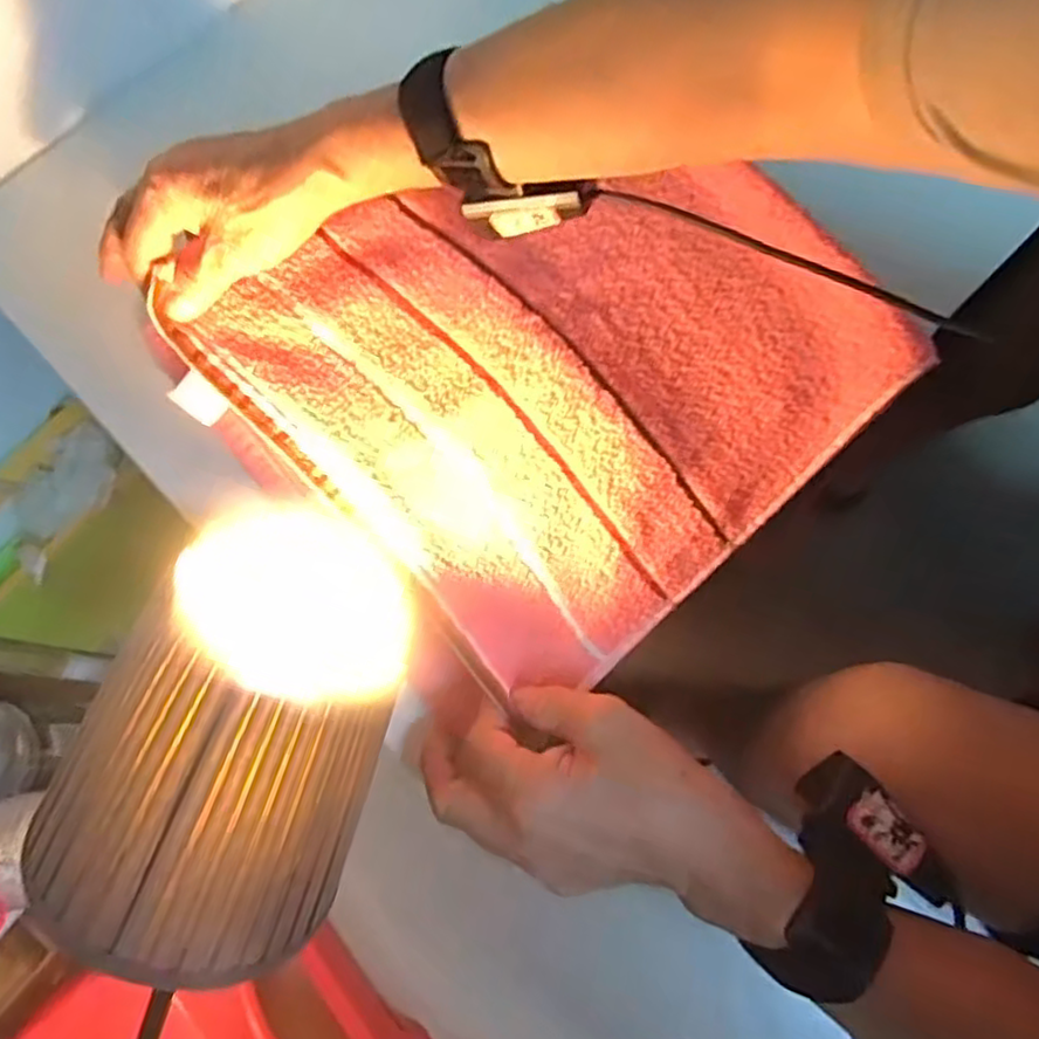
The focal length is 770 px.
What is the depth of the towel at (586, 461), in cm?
44.5
